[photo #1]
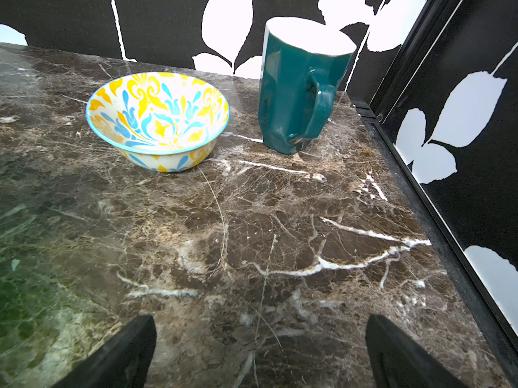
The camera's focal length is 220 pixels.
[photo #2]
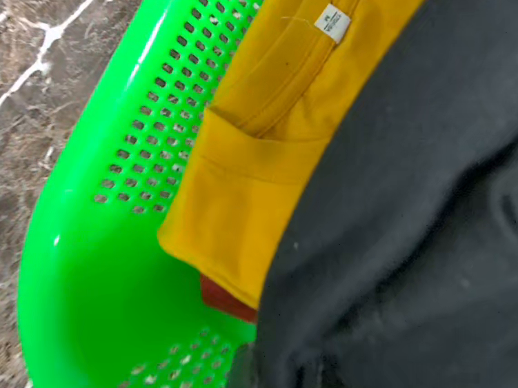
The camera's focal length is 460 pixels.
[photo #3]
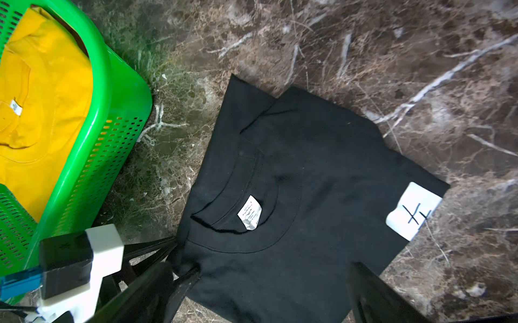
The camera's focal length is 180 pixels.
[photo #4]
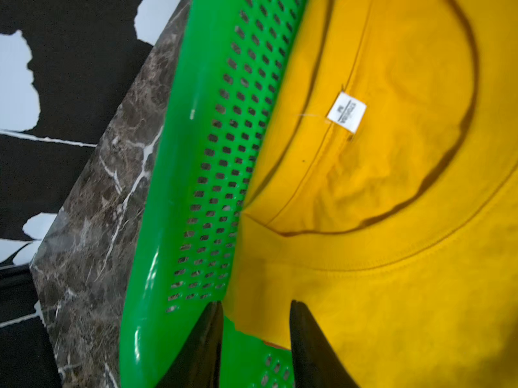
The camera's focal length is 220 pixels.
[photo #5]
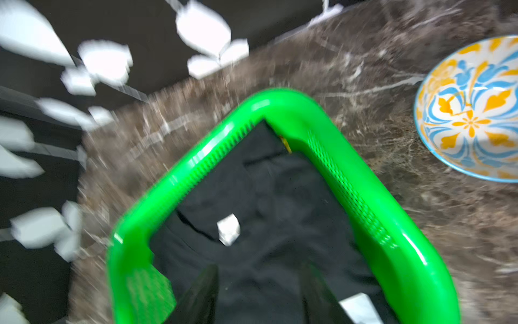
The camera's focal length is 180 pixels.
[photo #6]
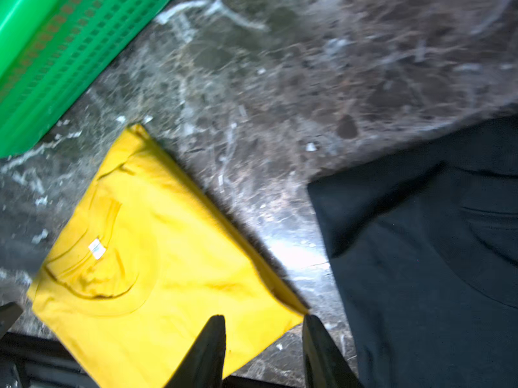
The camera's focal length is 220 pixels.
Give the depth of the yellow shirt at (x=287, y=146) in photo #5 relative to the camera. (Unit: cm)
I'd say 25.0cm.
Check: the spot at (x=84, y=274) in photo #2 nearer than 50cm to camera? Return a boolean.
true
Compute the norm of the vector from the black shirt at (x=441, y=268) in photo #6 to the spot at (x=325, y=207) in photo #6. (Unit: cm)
It's about 9.0cm.
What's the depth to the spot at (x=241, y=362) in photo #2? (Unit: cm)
Estimated at 9.2cm.
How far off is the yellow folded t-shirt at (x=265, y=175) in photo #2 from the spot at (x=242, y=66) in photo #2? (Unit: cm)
approx 5.9cm
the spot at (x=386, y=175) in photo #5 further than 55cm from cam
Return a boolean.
false
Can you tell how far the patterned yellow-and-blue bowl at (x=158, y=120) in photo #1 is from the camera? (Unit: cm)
It's about 24.5cm away.
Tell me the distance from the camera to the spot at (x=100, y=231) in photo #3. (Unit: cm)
Somewhere near 15.2cm.
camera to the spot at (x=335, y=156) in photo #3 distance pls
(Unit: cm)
Somewhere near 19.2cm.
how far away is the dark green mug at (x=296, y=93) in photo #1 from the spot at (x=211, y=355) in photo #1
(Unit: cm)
Looks like 20.4cm.
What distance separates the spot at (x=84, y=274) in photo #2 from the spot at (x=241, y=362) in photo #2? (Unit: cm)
14.2cm
